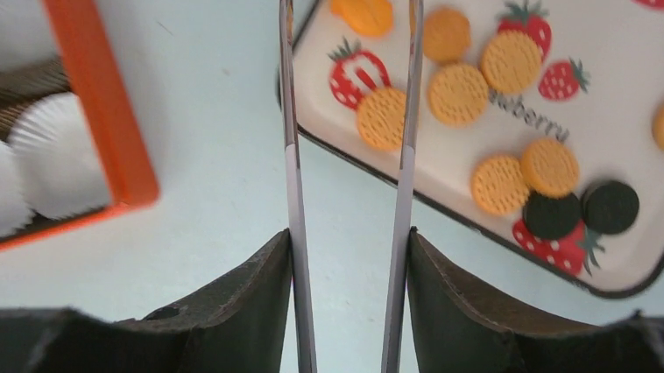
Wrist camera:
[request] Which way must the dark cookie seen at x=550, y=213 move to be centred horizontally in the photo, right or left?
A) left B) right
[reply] A
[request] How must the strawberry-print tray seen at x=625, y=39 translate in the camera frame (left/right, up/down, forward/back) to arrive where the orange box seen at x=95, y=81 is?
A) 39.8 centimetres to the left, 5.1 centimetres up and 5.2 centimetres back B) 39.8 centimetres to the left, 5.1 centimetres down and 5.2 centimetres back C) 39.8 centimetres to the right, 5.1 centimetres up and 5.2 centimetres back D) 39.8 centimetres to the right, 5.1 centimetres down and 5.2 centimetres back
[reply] B
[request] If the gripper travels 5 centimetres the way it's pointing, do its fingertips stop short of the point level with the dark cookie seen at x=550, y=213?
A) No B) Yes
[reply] B
